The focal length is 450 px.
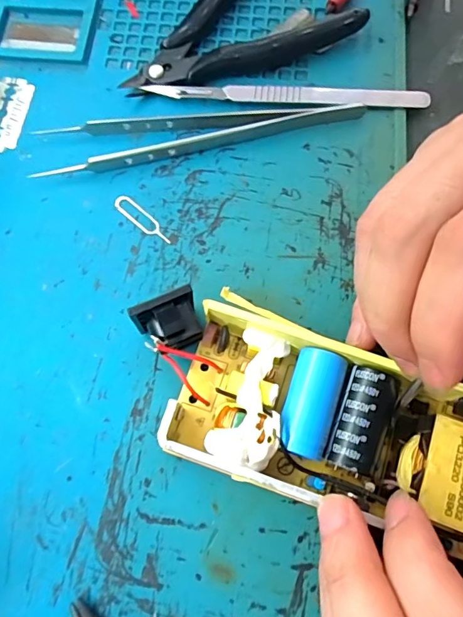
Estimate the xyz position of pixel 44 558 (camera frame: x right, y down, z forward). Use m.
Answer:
(-0.069, 0.092, 0.164)

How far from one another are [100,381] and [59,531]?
0.057 m

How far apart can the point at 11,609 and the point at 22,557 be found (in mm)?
17

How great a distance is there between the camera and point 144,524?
0.167m

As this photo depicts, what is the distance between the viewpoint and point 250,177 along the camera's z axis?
207mm

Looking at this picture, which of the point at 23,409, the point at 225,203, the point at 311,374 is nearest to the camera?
the point at 311,374

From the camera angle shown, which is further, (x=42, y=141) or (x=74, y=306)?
(x=42, y=141)

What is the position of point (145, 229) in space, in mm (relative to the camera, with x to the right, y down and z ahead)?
(-39, -35, 200)

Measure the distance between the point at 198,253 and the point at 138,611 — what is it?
0.457 ft

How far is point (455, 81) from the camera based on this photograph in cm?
22.1

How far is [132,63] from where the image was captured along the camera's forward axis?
227 mm

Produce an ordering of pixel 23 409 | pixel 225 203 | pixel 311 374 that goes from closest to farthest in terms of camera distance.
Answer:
pixel 311 374 < pixel 23 409 < pixel 225 203

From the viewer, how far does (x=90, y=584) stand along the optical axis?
162mm

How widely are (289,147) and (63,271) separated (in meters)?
0.118

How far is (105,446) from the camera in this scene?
6.94 inches

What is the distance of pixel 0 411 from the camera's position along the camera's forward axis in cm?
18.0

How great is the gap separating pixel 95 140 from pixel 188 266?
0.080m

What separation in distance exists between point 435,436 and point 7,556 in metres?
0.161

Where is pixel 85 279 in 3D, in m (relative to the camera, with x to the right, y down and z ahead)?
(-0.064, -0.013, 0.195)

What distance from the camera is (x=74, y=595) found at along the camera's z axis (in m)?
0.160

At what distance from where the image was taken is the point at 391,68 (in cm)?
22.1

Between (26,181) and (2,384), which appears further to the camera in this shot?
(26,181)

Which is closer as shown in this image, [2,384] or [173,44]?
[2,384]
